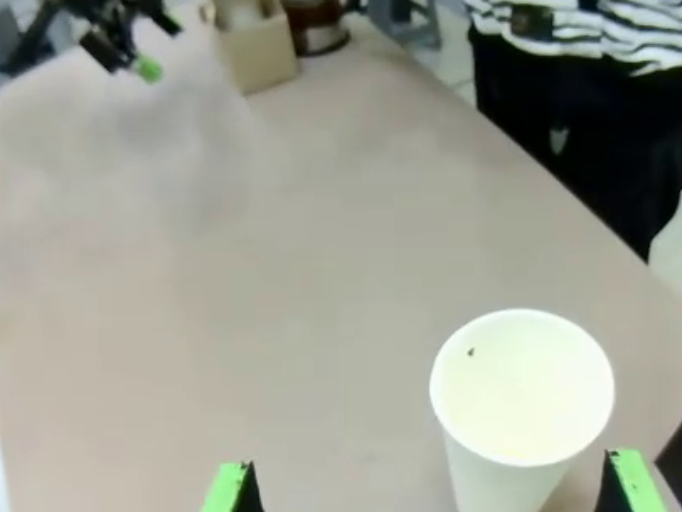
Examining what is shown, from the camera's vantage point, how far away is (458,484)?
1.092 ft

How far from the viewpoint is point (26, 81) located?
3.087 feet

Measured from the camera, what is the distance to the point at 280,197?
2.077 ft

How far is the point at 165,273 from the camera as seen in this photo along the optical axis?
58.6 centimetres

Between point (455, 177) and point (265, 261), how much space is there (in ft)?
0.69

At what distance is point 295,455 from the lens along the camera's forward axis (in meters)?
0.44

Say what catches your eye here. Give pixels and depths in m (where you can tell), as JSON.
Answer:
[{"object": "table", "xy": [194, 320], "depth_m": 0.542}, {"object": "clear glass pitcher", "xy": [312, 2]}, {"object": "cup", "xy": [521, 421], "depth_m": 0.341}]

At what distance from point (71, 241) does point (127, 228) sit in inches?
2.78

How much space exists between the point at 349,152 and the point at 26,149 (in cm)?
47.8

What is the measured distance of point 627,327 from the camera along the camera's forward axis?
47.1cm

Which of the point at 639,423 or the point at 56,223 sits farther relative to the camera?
the point at 56,223

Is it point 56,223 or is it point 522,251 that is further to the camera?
point 56,223

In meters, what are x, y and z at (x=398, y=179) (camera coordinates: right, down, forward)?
(0.058, -0.080, 0.628)

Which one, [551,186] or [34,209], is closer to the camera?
[551,186]

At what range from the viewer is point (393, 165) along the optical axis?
645 mm

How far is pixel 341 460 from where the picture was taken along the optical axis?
1.422ft

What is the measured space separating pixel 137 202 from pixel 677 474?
594 millimetres

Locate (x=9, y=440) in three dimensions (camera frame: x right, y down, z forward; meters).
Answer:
(-0.306, 0.159, 0.485)
